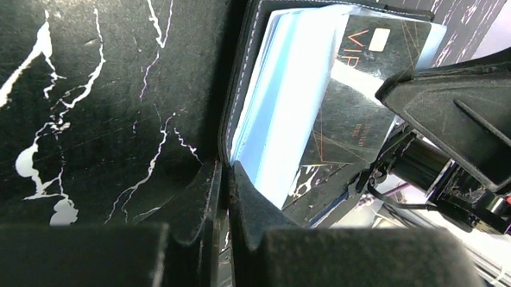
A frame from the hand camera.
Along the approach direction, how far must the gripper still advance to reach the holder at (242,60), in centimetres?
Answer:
1.1 cm.
